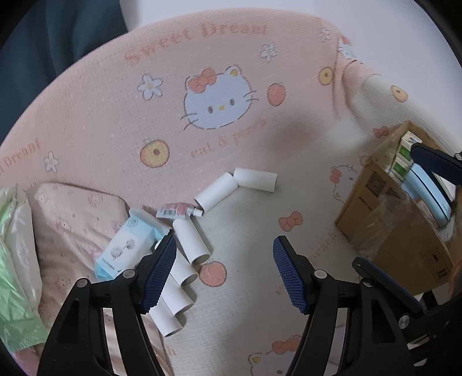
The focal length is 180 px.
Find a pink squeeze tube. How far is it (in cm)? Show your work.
Position in the image: (175, 210)
Endpoints: (156, 212), (198, 208)
Apparent span = √((198 - 156)² + (212 - 208)²) = 42 px
Physical span ≈ 9.7 cm
Depth = focal length · physical span / apparent span = 180 · 9.7 / 42 = 41.6 cm
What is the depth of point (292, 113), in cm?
46.5
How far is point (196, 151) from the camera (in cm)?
39.7
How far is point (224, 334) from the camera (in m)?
0.245
